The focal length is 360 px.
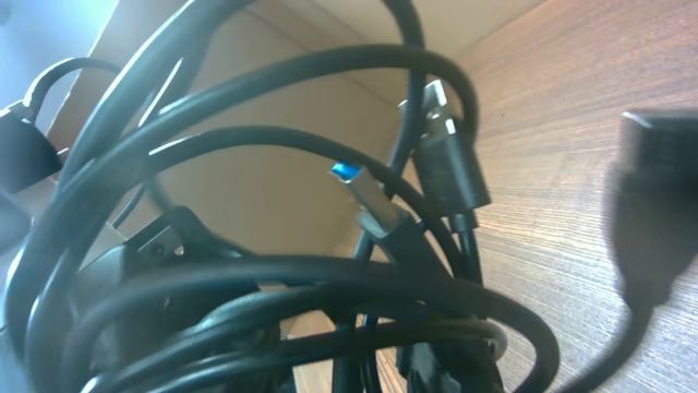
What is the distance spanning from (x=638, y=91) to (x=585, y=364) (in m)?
0.240

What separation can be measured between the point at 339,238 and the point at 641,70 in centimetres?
70.4

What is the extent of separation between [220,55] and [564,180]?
0.803 meters

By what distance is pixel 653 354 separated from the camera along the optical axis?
0.213 meters

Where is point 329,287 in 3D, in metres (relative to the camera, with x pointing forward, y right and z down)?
(0.079, -0.004, 0.021)

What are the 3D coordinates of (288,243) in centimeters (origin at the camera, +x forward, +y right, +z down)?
(91.2, -14.7, 12.4)

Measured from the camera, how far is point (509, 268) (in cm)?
35.0

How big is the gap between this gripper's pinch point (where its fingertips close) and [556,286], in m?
0.268

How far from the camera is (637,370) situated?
217mm

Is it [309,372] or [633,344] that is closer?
[633,344]

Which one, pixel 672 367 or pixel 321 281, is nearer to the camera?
pixel 321 281

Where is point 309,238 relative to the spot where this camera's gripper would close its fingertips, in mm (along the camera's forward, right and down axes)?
(826, -94, 76)

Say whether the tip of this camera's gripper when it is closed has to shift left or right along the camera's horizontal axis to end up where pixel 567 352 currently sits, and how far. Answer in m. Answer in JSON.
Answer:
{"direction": "right", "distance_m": 0.165}

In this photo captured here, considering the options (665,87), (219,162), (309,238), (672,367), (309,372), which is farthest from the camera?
(309,238)

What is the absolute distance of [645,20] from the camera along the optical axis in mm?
346

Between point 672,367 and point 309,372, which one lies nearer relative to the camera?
point 672,367

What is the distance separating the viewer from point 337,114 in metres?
0.915

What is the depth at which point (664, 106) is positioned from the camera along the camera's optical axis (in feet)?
0.931

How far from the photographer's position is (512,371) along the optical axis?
293 millimetres

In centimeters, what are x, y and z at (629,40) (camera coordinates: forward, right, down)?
(35.1, 28.5, -15.5)

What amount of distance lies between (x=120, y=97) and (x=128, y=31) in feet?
3.213

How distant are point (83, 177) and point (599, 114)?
40.9 cm

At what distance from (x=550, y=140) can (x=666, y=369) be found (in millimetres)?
247

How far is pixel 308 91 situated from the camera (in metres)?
0.897

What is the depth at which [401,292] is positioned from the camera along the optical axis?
8.1 centimetres

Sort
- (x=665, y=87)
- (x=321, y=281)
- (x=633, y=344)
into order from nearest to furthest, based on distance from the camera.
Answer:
1. (x=321, y=281)
2. (x=633, y=344)
3. (x=665, y=87)

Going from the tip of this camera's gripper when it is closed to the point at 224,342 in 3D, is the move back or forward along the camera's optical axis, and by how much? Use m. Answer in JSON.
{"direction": "back", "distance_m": 0.021}
